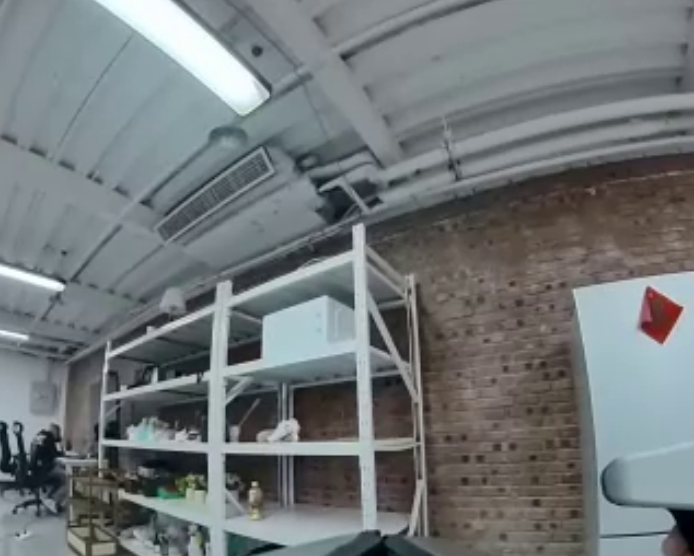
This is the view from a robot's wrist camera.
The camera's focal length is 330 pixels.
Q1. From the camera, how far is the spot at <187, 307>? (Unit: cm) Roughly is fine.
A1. Approximately 351 centimetres

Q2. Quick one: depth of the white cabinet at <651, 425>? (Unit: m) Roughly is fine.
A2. Approximately 0.71 metres

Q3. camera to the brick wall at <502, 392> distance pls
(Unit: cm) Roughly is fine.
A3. Approximately 152 centimetres

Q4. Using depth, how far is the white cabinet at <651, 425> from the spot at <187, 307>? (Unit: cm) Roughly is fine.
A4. Approximately 389 centimetres

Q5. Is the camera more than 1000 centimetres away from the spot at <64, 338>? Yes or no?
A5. No

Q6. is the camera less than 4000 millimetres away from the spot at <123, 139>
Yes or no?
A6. Yes

